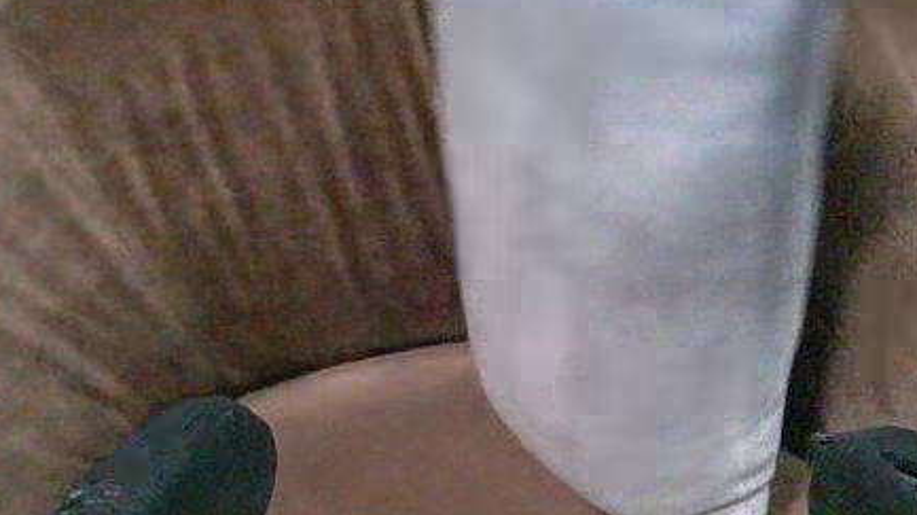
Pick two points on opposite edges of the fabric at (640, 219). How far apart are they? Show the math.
True size: about 18.8 cm
Edge pixels: (456, 214), (816, 225)
Apparent size = sqrt((816 - 456)^2 + (225 - 214)^2) = 360 px
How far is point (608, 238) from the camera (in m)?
0.42
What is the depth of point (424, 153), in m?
0.63
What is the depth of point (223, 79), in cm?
61.6
